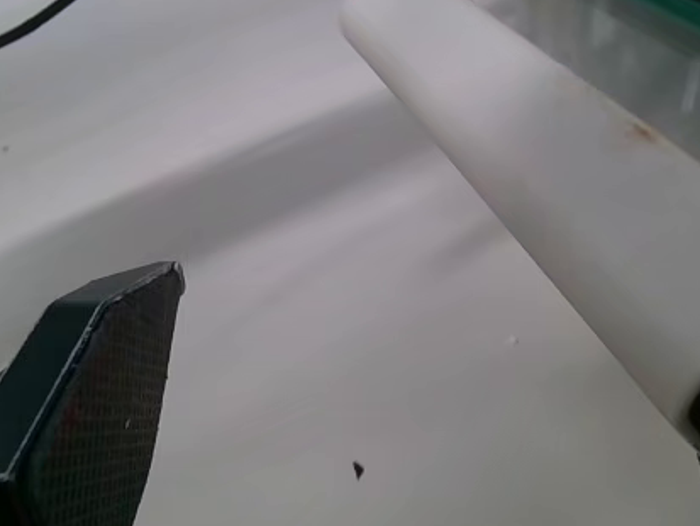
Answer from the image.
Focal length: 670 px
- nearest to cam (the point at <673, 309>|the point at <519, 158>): the point at <673, 309>
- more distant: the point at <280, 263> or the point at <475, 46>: the point at <280, 263>
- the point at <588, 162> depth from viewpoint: 86 millimetres
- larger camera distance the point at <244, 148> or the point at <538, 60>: the point at <244, 148>
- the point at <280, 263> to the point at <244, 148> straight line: 108 millimetres
